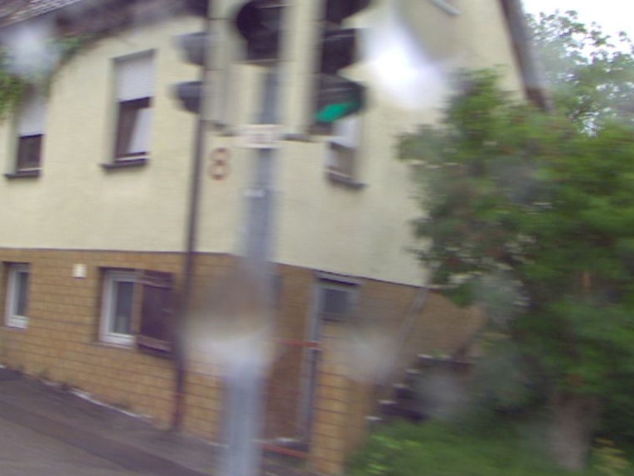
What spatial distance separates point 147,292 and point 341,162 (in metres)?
2.81

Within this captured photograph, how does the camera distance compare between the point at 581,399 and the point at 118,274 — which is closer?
the point at 581,399

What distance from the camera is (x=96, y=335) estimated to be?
8.91 meters

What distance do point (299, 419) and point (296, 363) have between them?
1.36 metres

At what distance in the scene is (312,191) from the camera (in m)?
8.78

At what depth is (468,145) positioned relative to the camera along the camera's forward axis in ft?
23.4

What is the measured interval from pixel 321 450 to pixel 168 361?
1915 mm

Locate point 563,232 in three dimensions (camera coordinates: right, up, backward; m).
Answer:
(1.89, 0.03, -6.92)

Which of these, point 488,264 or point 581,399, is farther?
point 488,264

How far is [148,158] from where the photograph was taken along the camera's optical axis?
8.56m

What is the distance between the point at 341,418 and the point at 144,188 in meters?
3.24

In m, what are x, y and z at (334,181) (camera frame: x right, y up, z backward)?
(0.15, 0.59, -9.09)

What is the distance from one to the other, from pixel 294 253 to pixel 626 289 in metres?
3.10

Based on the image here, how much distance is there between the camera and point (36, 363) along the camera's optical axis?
30.6 feet

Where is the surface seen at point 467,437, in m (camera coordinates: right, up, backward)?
(1.46, -1.93, -8.53)

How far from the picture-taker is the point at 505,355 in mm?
7933

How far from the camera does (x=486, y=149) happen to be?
720 centimetres

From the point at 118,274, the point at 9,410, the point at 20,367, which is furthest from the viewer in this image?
the point at 20,367

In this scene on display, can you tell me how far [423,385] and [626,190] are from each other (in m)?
4.38

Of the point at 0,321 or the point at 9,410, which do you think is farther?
the point at 0,321

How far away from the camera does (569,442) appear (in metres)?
7.75

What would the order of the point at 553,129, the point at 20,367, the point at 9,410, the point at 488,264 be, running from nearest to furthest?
the point at 553,129 → the point at 9,410 → the point at 488,264 → the point at 20,367

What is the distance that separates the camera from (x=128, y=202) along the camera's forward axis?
8.70 meters
